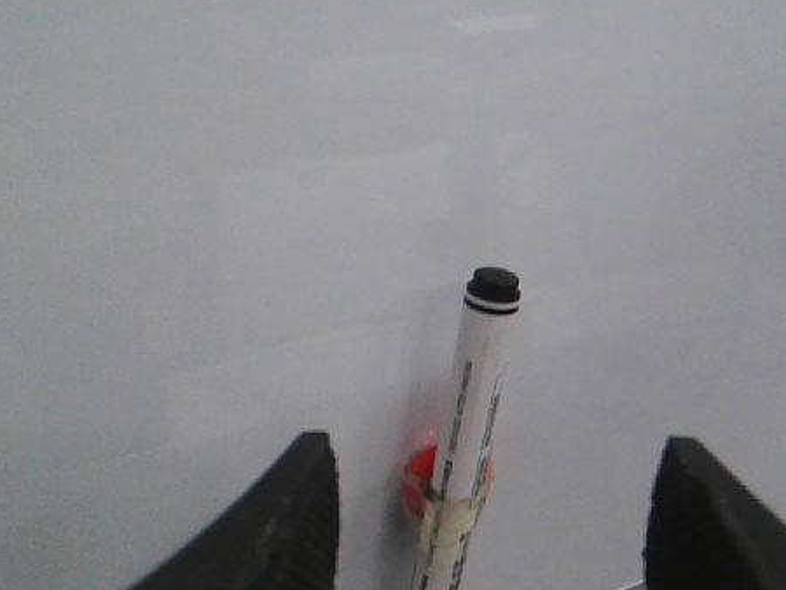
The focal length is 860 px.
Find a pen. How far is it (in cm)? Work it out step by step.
Position in the image: (489, 309)
Opposite edges: (434, 463), (486, 473)
Apparent size = sqrt((486 - 434)^2 + (473 - 463)^2) = 53 px
Real size ≈ 1.5 cm
Depth = focal length * real size / apparent size = 860 * 1.5 / 53 = 24.3 cm
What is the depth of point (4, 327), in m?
0.203
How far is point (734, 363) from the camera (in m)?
0.308
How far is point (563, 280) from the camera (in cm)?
26.5
